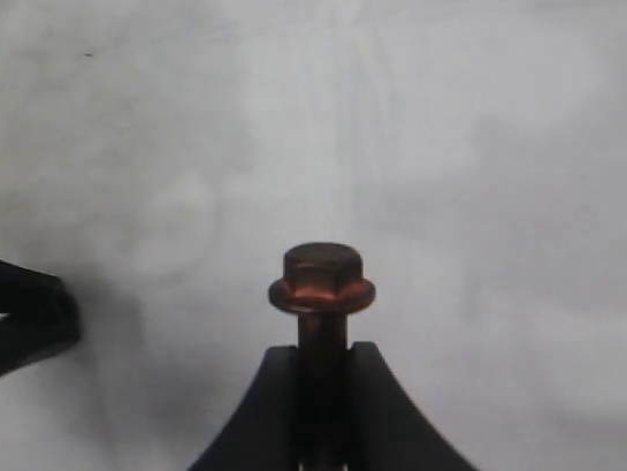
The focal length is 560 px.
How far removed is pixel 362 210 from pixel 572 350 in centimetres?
10.3

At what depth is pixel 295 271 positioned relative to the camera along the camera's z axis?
0.100 metres

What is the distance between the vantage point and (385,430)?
0.084 m

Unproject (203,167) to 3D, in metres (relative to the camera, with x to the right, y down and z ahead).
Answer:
(-0.052, -0.032, 0.268)

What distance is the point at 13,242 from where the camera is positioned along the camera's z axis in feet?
0.931

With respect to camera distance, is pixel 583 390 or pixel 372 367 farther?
pixel 583 390

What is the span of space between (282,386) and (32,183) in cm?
23.5

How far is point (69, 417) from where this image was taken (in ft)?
0.898

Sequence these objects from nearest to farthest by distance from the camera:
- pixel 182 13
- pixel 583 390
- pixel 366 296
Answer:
pixel 366 296 < pixel 583 390 < pixel 182 13

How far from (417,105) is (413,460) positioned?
198 mm

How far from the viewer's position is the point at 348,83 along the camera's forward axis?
0.257 m

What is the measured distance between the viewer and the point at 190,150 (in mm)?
269

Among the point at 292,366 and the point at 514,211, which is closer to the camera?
the point at 292,366

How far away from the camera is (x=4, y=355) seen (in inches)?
8.61

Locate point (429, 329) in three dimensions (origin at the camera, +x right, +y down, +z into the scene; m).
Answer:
(0.050, 0.040, 0.244)

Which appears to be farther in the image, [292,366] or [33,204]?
[33,204]

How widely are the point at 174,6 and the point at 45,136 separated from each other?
91 mm

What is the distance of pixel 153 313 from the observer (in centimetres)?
26.8

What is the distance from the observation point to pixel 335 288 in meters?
0.098

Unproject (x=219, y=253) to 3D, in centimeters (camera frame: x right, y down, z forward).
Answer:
(-4.4, 0.9, 26.4)

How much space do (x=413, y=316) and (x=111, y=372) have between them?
0.144m

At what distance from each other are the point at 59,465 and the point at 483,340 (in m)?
0.204

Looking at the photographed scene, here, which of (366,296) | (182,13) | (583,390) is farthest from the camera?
(182,13)
